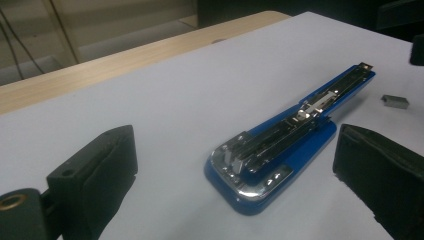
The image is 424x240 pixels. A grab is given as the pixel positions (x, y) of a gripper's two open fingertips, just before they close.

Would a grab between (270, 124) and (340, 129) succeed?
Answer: No

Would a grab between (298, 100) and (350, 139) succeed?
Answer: Yes

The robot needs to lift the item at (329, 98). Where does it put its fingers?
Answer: [[277, 108], [338, 148]]

